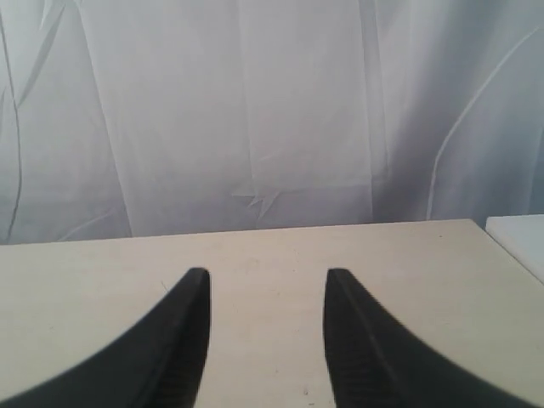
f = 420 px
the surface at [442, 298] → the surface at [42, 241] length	73.1 cm
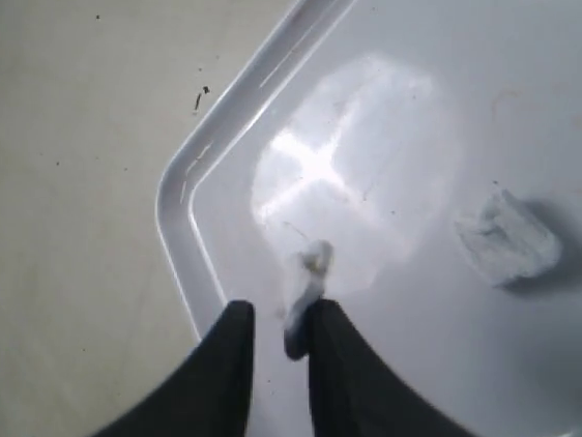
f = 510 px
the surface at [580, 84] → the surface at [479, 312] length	7.0 cm
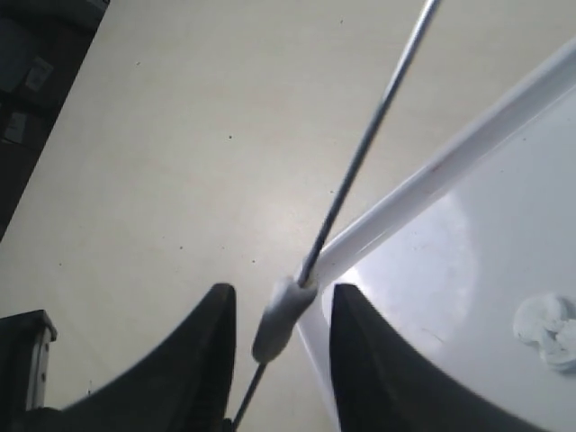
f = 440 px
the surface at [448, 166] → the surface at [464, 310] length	7.6 cm
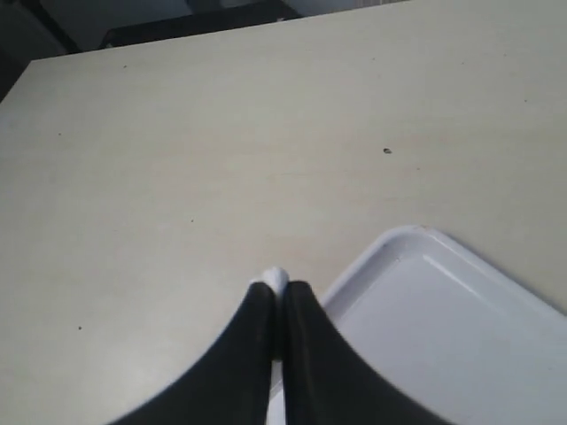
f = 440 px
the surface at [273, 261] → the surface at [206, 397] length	27.3 cm
